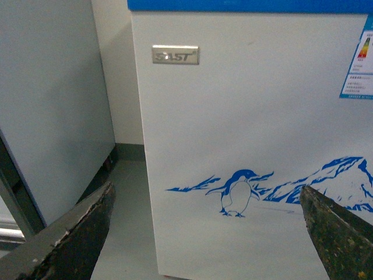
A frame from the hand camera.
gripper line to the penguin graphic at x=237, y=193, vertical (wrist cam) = 24.5 cm down
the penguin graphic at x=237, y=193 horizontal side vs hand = right
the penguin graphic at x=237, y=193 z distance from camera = 45.9 cm
